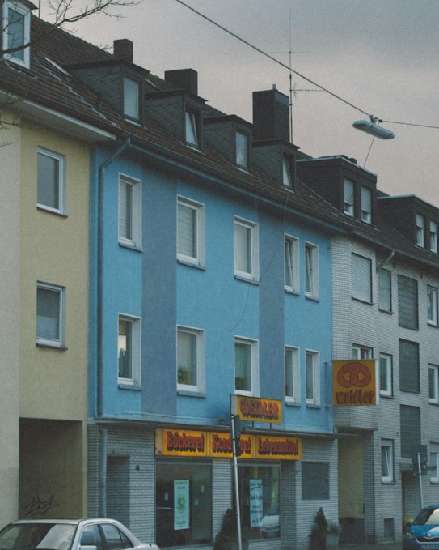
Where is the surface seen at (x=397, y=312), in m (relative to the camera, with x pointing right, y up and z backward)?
(5.74, -1.20, -44.64)

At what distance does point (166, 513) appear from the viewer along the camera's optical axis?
100 feet

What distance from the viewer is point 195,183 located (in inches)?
1269

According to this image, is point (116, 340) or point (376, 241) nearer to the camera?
point (116, 340)

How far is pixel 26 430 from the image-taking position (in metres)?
27.8

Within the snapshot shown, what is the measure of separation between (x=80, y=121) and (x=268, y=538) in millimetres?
13897

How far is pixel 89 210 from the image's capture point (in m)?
28.0

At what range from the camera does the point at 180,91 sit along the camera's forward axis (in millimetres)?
33059

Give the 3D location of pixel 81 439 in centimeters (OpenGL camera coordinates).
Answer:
(-270, -321, -2735)

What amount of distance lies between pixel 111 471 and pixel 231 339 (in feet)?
19.8

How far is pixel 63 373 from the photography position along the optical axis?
26.9m

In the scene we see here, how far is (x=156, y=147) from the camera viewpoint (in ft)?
95.6

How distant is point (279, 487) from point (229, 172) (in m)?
8.94

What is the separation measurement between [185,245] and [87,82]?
14.2 ft

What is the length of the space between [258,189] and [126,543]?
15534 mm

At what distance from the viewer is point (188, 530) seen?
31459mm

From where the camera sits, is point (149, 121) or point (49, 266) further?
point (149, 121)

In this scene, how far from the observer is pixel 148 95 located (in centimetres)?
3334

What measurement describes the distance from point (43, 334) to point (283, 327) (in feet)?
36.8

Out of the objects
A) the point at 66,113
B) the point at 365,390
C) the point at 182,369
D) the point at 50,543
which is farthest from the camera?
the point at 365,390

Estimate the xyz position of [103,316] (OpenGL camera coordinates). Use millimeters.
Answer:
(-2337, -827, -28000)

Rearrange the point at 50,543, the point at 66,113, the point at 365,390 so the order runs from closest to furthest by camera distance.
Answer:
1. the point at 50,543
2. the point at 66,113
3. the point at 365,390

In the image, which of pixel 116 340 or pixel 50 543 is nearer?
pixel 50 543
